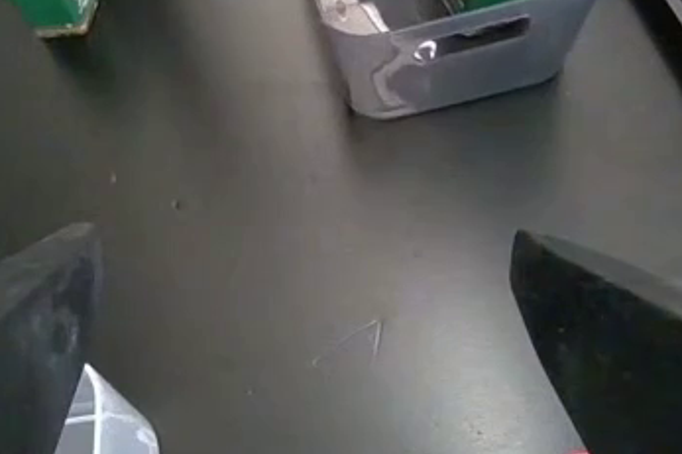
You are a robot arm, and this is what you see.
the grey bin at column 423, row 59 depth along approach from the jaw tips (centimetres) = 20.6
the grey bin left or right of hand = right
